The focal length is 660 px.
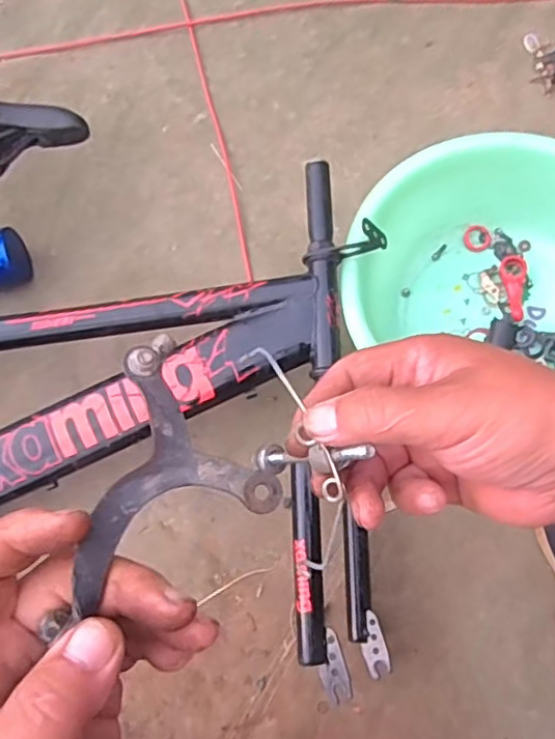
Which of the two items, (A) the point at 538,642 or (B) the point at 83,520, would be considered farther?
(A) the point at 538,642

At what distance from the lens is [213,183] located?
93.0cm

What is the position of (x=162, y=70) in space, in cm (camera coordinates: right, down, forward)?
(-16.0, -42.5, 99.8)

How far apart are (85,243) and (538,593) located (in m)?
0.727

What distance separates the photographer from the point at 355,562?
0.712 m

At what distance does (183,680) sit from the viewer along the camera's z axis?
0.738 meters

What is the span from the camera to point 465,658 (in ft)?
2.265

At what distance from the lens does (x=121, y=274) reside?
0.896 meters

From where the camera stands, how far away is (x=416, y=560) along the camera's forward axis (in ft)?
2.399

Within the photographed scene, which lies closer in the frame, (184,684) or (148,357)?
(148,357)

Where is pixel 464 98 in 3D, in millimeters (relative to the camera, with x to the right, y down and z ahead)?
(265, -379, 929)

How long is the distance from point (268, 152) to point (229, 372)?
37.7cm

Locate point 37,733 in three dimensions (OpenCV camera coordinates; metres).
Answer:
(-0.068, 0.104, 0.188)

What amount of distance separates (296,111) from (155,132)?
7.81 inches

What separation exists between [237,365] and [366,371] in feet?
1.436

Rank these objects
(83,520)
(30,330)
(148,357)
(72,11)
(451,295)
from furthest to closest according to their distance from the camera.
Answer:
(72,11) → (451,295) → (30,330) → (148,357) → (83,520)

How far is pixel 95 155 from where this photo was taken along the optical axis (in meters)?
0.952

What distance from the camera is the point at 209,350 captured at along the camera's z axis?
73.1cm

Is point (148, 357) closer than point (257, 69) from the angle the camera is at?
Yes

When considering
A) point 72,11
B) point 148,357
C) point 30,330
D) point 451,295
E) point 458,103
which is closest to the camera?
point 148,357

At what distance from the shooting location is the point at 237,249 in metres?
0.893

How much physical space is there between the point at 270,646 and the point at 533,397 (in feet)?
1.918

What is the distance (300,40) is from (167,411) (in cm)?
88.5
